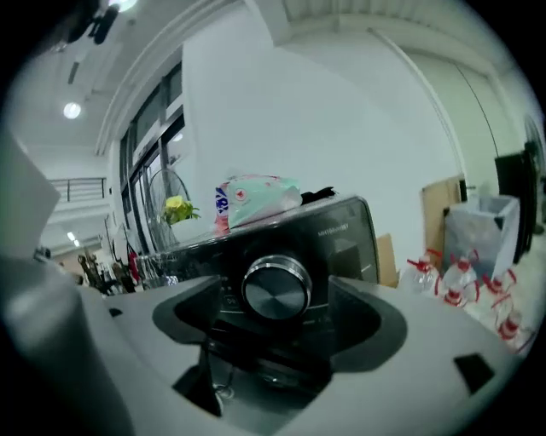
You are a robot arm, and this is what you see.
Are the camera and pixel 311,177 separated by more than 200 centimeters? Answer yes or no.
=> No.
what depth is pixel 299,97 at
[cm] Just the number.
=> 74.3
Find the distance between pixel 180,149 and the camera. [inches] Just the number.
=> 60.8
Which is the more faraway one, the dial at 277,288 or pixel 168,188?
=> pixel 168,188
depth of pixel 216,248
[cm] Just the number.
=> 13.9
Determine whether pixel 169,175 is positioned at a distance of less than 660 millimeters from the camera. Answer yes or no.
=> No.
